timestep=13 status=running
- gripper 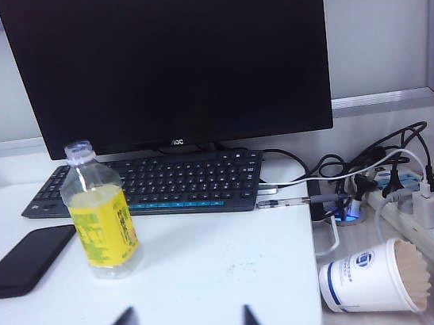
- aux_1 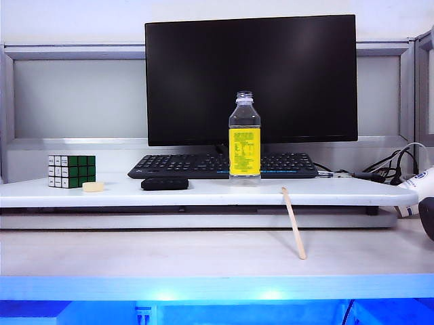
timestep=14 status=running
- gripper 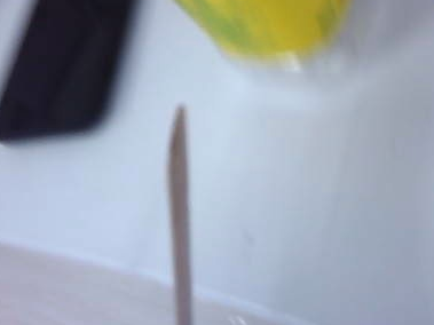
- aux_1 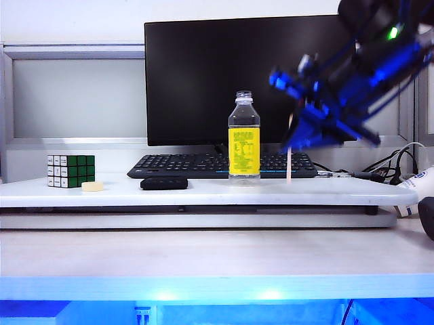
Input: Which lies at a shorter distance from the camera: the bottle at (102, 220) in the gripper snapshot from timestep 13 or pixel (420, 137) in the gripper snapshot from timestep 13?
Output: bottle at (102, 220) in the gripper snapshot from timestep 13
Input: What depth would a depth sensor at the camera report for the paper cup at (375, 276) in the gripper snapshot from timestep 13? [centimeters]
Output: 35.7
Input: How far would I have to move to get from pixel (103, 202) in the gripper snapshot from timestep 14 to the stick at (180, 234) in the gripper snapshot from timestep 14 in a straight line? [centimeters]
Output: 5.1
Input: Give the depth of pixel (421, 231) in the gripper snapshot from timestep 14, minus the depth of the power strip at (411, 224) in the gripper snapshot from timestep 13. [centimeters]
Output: -32.9
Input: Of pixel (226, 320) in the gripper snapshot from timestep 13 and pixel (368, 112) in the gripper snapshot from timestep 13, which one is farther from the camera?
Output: pixel (368, 112) in the gripper snapshot from timestep 13
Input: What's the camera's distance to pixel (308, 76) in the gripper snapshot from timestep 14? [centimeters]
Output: 20.4
